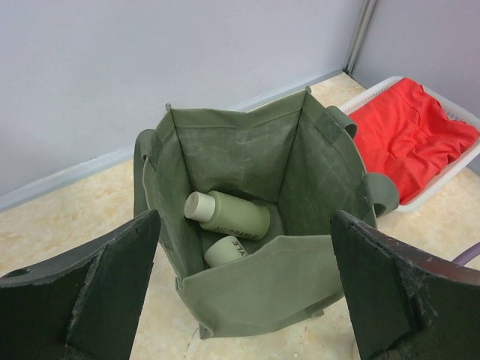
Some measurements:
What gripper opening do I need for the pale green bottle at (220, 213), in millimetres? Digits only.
66
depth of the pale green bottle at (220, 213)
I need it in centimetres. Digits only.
49.5
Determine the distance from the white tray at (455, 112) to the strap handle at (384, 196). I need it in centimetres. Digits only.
52.2
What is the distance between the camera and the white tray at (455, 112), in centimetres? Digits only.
66.4
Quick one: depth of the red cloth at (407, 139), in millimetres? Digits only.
645
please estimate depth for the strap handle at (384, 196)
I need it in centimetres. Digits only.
30.5
